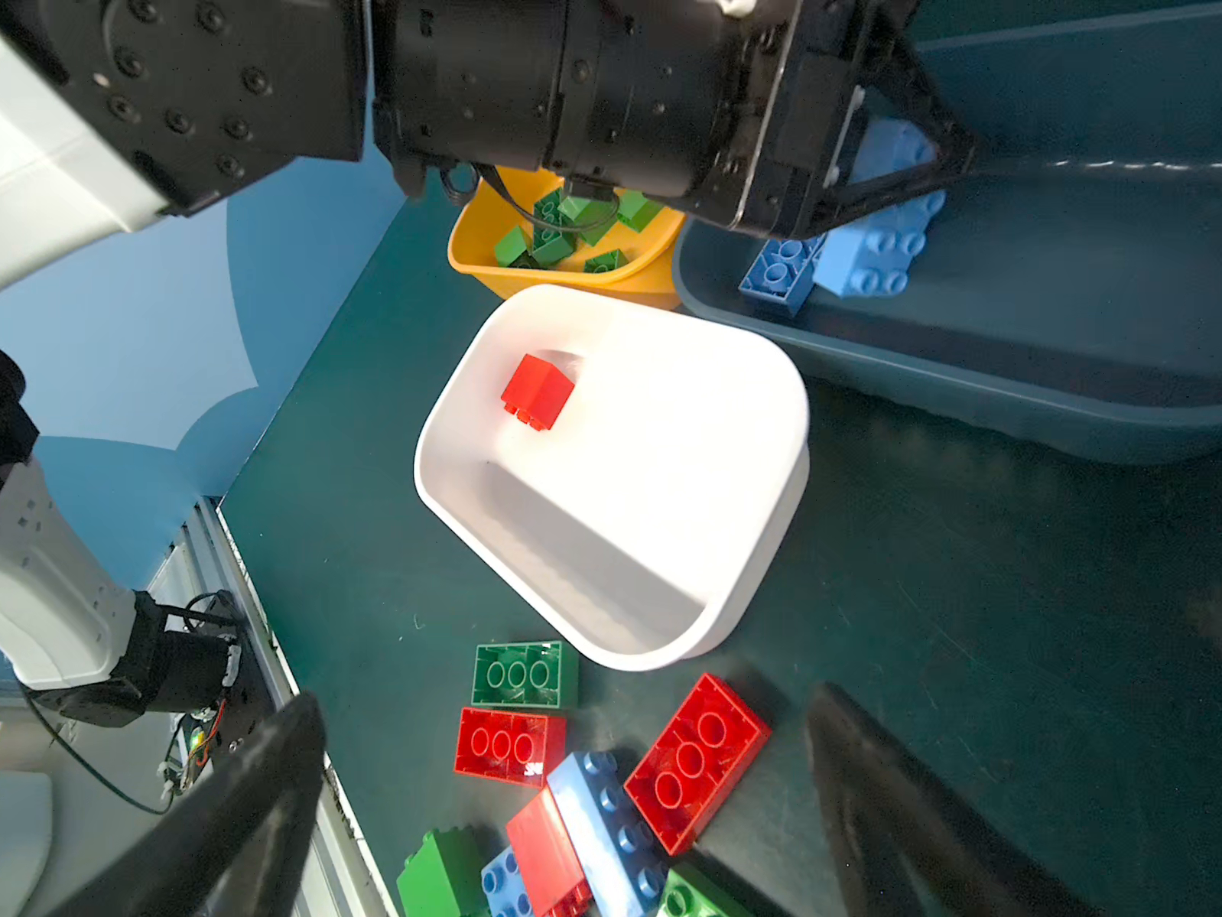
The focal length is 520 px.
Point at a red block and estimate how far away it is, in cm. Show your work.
Location: (680, 785)
Edge pixels: (650, 825), (740, 700)
Size in pixels = sqrt((740 - 650)^2 + (825 - 700)^2) = 154 px
Real size: about 6.7 cm
Distance = focal length * real size / size in pixels = 520 * 6.7 / 154 = 22.6 cm
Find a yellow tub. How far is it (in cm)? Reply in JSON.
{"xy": [638, 281], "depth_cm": 33.5}
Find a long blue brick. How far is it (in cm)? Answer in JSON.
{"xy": [608, 833], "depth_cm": 22.7}
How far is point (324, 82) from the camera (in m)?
0.140
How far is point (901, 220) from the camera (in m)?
0.274
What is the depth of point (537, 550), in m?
0.344
